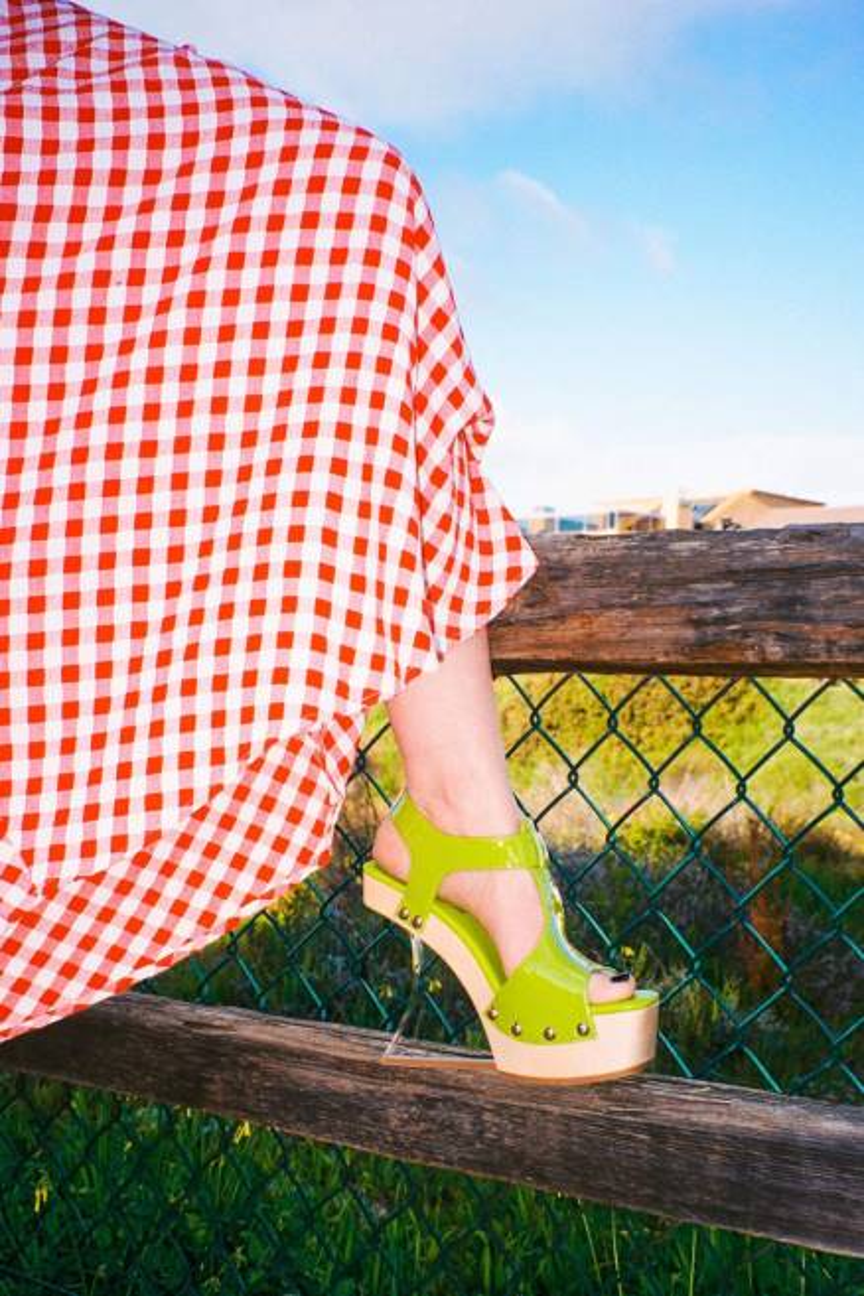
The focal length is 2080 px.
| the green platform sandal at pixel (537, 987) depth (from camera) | 1.50 m |
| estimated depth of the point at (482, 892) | 1.54 m |
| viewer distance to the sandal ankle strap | 1.54 m |
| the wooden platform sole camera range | 1.52 m |
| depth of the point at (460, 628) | 1.47 m |
